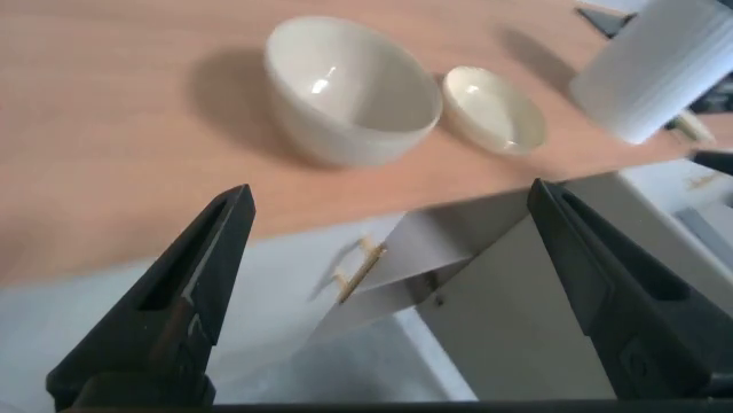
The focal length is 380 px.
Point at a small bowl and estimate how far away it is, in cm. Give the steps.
Position in the image: (495, 115)
Endpoints: (443, 81), (540, 145)
Apparent span = √((540 − 443)² + (145 − 81)²) = 116 px
Physical span ≈ 12.8 cm
Distance from the camera = focal length × physical span / apparent span = 380 × 12.8 / 116 = 41.9 cm
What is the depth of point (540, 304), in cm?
68.8
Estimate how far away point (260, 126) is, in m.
0.276
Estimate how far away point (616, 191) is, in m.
0.542
